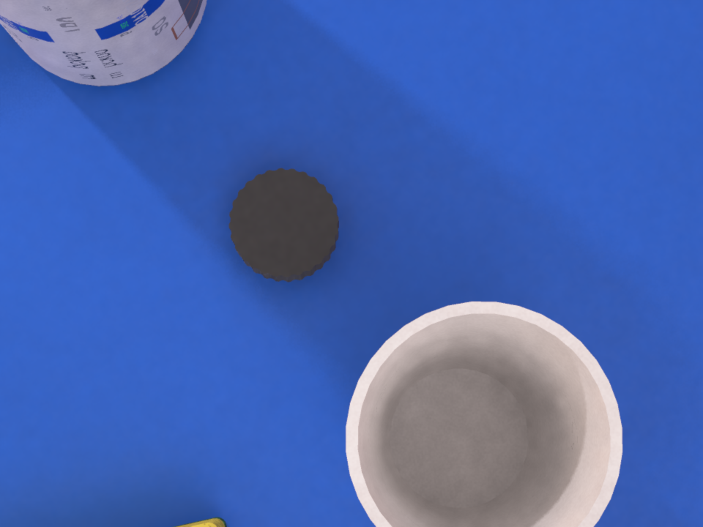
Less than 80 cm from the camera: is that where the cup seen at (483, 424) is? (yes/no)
yes
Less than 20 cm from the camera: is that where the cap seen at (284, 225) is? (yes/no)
no
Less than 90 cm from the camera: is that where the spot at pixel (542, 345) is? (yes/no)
yes
